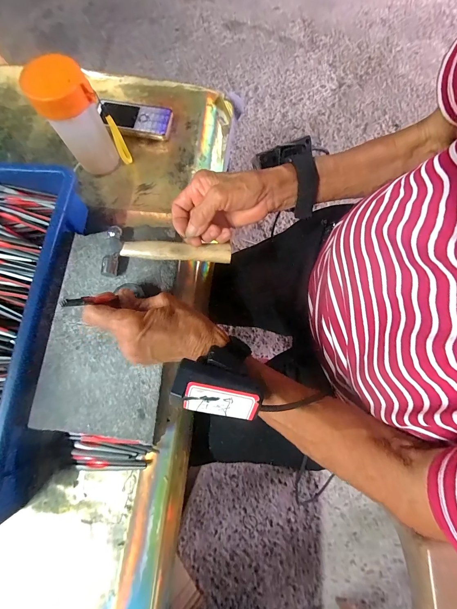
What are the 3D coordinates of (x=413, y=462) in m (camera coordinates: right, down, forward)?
(0.141, 0.120, 0.209)

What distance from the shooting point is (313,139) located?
110.9 cm

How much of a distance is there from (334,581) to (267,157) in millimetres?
997

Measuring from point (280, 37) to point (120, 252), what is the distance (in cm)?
155.0

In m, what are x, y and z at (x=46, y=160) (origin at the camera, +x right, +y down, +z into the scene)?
(-0.291, -0.230, 0.439)

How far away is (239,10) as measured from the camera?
133.5 cm

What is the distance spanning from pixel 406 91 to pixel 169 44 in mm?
1074

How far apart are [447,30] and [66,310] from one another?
1.957 metres

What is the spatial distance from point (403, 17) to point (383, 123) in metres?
0.659

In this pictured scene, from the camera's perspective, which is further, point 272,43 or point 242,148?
point 272,43

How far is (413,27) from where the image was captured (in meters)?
1.262

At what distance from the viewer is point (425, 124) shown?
27.6 centimetres

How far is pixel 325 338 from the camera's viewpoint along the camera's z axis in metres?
0.309

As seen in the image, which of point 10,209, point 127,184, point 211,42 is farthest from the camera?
point 211,42

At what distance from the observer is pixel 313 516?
75.5 cm

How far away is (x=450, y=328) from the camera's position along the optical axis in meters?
0.173

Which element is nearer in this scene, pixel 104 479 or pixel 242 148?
pixel 104 479

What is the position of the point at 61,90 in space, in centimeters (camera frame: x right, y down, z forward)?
(-18.9, -24.2, 31.0)

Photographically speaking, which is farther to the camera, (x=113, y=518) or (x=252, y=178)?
(x=113, y=518)

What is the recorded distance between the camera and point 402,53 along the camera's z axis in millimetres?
1209

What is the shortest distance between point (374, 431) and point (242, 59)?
1572 millimetres

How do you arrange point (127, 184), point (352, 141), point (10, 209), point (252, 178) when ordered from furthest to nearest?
point (352, 141) > point (127, 184) > point (10, 209) > point (252, 178)

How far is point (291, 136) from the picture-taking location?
1.106 meters
